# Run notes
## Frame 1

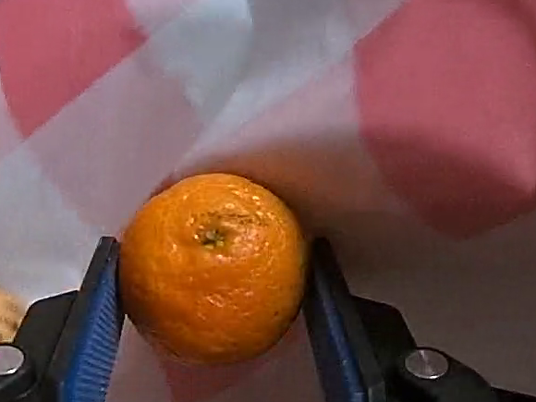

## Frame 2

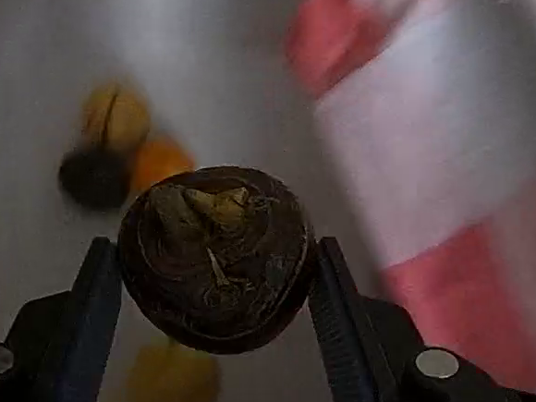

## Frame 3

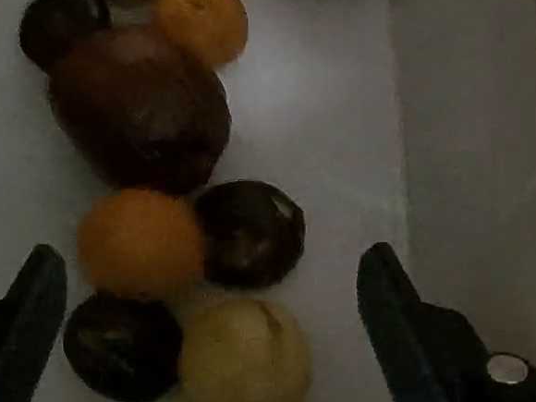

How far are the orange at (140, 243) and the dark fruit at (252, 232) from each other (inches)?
1.6

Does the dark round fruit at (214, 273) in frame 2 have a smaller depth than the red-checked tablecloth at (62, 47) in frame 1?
Yes

